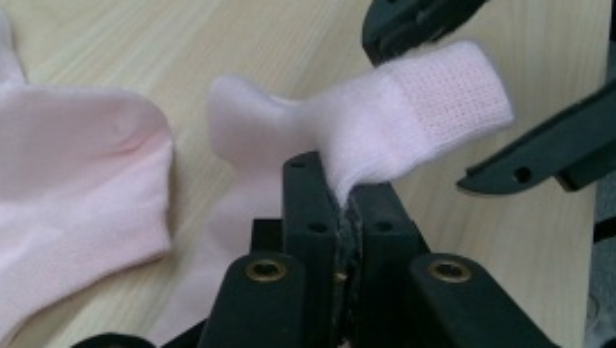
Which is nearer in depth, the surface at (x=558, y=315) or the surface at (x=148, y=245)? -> the surface at (x=148, y=245)
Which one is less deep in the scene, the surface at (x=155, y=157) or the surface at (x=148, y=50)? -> the surface at (x=155, y=157)
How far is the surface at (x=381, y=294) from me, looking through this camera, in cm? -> 7.4 cm
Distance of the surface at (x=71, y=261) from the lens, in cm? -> 15.1 cm
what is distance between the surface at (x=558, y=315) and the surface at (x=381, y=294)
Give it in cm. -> 14.0 cm
